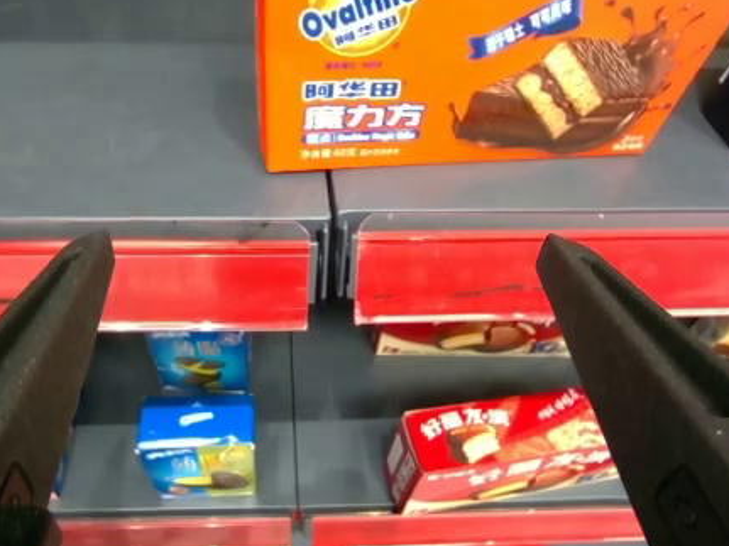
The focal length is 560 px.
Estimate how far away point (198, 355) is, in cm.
54.9
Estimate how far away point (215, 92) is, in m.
0.281
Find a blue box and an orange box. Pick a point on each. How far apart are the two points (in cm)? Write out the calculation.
Blue box: at (197, 428), depth ≈ 45.5 cm
Orange box: at (437, 63), depth ≈ 20.8 cm
Difference across the image ≈ 24.8 cm
Depth difference = 45.5 - 20.8 = 24.7 cm
Total distance = √(difference across the image² + depth difference²) = √(24.8² + 24.7²) = 35.0 cm
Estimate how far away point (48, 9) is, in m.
0.329
